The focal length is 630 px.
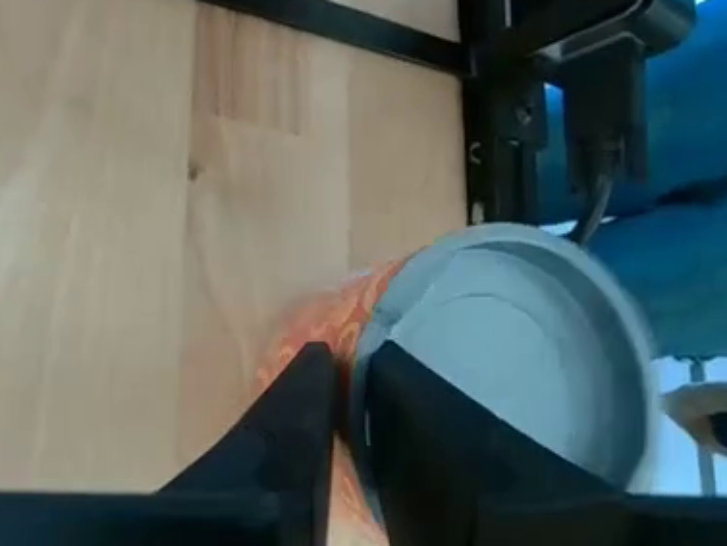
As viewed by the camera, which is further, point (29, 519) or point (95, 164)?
point (95, 164)

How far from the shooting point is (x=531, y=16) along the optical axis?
0.657 ft

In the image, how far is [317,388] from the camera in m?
0.084

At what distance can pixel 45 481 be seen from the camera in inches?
4.42

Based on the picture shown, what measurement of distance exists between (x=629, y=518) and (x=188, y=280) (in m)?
0.108

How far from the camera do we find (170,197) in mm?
131

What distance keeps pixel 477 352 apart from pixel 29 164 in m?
0.092

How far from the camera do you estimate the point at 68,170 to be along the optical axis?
0.119 metres

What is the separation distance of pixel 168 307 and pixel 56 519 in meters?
0.099

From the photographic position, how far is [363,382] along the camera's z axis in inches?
3.83

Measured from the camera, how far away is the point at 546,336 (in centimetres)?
12.2

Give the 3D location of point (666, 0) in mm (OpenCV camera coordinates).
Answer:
(83, -75, 181)

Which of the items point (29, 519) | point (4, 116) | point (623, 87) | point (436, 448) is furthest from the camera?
point (623, 87)

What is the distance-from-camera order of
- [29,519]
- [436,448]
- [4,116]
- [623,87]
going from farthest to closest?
[623,87], [4,116], [436,448], [29,519]

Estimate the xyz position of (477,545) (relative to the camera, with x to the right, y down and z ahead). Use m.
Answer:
(0.010, 0.025, 0.059)

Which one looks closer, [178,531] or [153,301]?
[178,531]

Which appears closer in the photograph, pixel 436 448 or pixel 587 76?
pixel 436 448

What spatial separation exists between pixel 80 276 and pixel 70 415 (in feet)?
0.089

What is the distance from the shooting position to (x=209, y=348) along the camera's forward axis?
0.436 ft

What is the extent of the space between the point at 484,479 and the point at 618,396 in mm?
73

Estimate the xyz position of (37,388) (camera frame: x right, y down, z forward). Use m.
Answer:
(-0.062, 0.022, 0.112)

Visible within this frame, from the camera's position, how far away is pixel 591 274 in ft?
0.411

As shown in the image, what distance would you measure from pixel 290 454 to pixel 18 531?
34 millimetres
